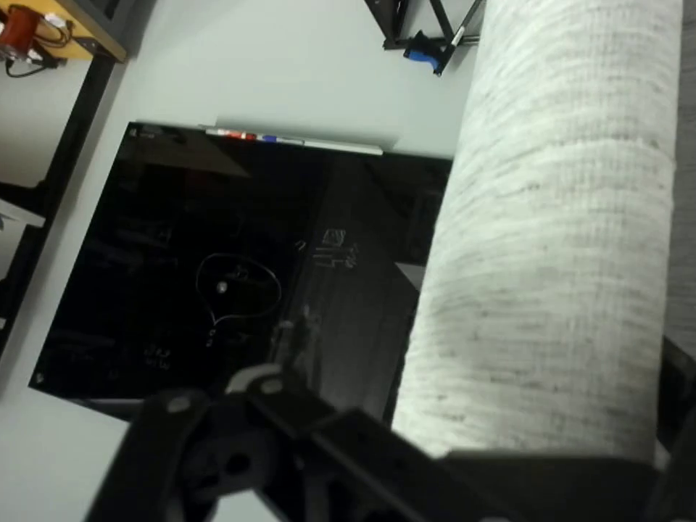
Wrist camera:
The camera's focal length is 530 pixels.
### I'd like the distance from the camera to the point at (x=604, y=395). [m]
approximately 0.124 m

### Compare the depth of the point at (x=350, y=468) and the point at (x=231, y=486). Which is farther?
the point at (x=231, y=486)

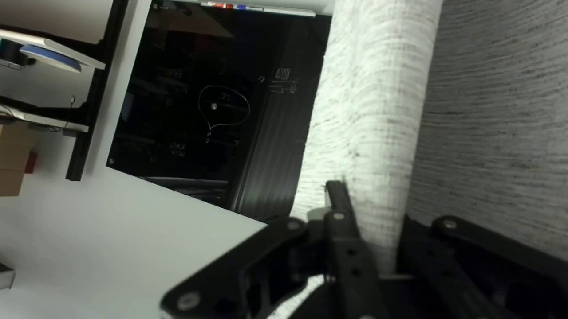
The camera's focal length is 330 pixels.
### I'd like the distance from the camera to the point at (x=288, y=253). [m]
approximately 0.112 m

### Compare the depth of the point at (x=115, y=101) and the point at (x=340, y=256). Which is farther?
the point at (x=115, y=101)

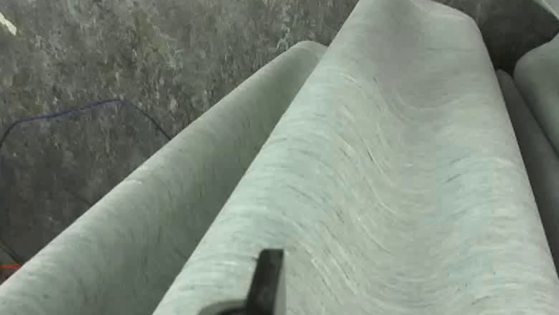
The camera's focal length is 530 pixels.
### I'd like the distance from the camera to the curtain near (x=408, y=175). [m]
approximately 0.559 m

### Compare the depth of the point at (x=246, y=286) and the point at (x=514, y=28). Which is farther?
the point at (x=514, y=28)

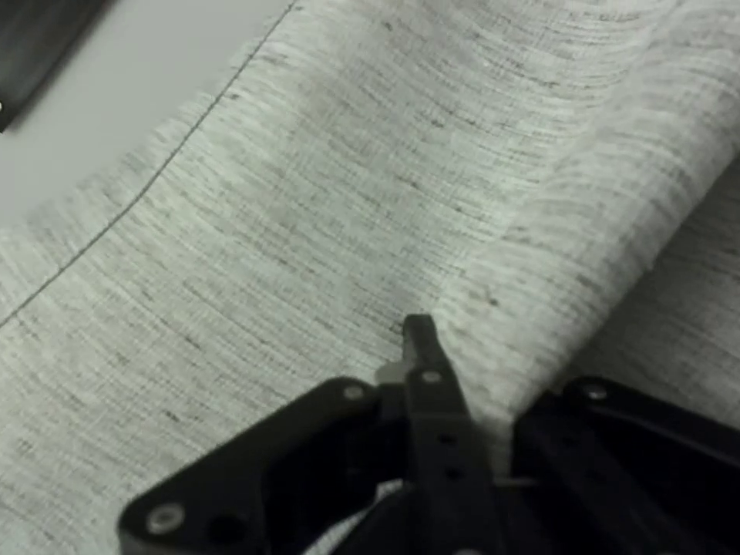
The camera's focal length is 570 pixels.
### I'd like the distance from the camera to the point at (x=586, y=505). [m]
approximately 0.084 m

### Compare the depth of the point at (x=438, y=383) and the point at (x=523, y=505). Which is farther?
the point at (x=438, y=383)

